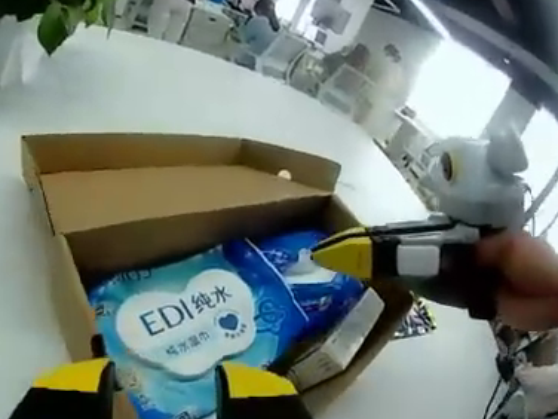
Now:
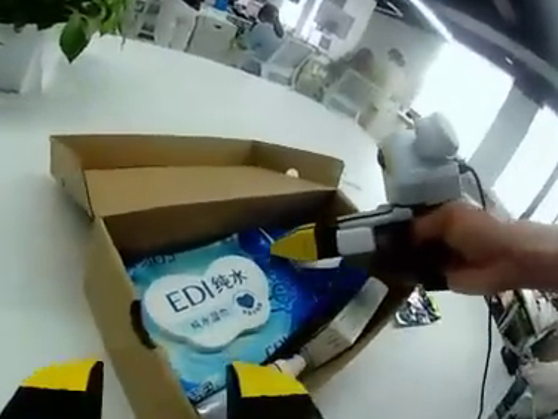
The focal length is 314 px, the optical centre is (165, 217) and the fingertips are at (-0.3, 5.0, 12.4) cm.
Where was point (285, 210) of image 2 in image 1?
[275, 218]
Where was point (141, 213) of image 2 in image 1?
[108, 228]
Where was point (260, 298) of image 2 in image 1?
[245, 319]
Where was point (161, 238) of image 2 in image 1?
[134, 253]
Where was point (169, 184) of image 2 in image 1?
[146, 191]
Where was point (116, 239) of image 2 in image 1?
[80, 256]
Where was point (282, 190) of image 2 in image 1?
[273, 197]
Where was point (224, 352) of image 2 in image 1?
[203, 380]
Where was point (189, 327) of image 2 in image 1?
[163, 353]
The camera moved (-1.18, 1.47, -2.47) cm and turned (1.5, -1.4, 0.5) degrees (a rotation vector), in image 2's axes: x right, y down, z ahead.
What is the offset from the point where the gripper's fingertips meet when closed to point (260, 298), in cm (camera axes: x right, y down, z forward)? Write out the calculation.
In image 1: (245, 319)
Lens distortion: small
Without the rotation = (245, 319) rotated by (-1.5, 1.4, -0.5) degrees = (255, 328)
Shift in y = 328 - 298 = 30 px
Pixels from centre = 328 - 217 = 111 px
Depth = (focal length · move down - pixels from centre · move ahead) / shift = (314 · 1.47 - 111 · (-2.47)) / 30 = (461.58 - (-274.17)) / 30 = 735.75 / 30 = 24.5 cm
Right of the camera ≈ 7.9 cm
Down from the camera ≈ 6.7 cm
From the fingertips = (right, down, depth) - fingertips = (7.9, 6.7, 24.5) - (-0.3, 5.0, 12.4) = (8.2, 1.7, 12.1) cm
Between the fingers? no
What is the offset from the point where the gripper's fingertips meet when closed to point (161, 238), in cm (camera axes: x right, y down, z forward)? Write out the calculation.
In image 1: (134, 253)
Lens distortion: small
Without the rotation = (134, 253) rotated by (-1.5, 1.4, -0.5) degrees = (142, 262)
Shift in y = 262 - 238 = 24 px
Pixels from centre = 262 - 217 = 45 px
Depth = (focal length · move down - pixels from centre · move ahead) / shift = (314 · 1.47 - 45 · (-2.47)) / 24 = (461.58 - (-111.15)) / 24 = 572.73 / 24 = 23.9 cm
Right of the camera = (x - centre x) · depth / focal length = (161 - 165) · 23.9 / 314 = -0.3 cm
Down from the camera = (y - centre y) · depth / focal length = (238 - 217) · 23.9 / 314 = 1.6 cm
From the fingertips = (right, down, depth) - fingertips = (-0.3, 1.6, 23.9) - (-0.3, 5.0, 12.4) = (0.0, -3.4, 11.5) cm
Between the fingers? no
